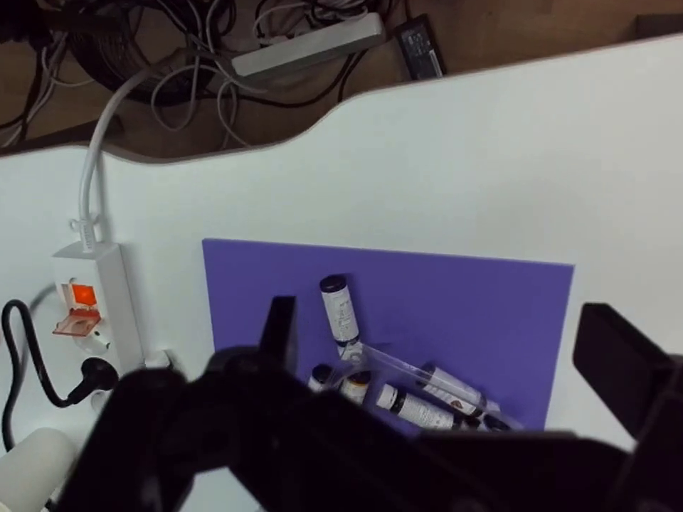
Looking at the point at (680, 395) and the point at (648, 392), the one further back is the point at (648, 392).
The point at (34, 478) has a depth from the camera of 55cm.
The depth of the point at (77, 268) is 47cm.
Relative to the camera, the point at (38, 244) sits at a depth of 51cm.
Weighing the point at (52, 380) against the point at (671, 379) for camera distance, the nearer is the point at (671, 379).
